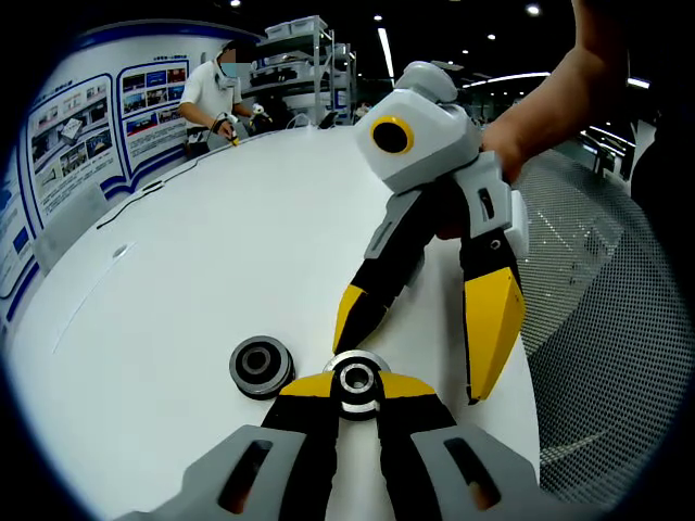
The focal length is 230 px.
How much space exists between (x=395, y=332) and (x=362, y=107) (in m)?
4.672

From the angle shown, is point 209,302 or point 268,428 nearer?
point 268,428

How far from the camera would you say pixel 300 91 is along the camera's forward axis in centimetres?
209.7

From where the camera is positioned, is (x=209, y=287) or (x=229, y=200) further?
(x=229, y=200)

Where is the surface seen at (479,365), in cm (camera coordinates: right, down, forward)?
(4.3, 3.4, 6.5)

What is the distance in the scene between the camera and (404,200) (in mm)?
162

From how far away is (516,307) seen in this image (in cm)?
7.2

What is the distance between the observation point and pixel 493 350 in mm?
64

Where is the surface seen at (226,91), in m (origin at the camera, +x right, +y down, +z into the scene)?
(-0.796, -1.100, 0.969)

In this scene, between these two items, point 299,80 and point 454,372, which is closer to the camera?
point 454,372

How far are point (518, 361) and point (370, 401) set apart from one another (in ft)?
0.400

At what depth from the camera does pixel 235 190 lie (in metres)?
0.413

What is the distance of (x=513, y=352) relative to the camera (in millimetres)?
141

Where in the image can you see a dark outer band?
(240, 364)

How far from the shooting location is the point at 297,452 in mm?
50

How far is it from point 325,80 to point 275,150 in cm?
229.2

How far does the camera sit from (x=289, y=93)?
2111mm

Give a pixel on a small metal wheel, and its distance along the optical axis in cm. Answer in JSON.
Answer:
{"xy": [356, 379], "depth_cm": 12.3}

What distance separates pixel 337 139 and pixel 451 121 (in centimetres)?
87.0
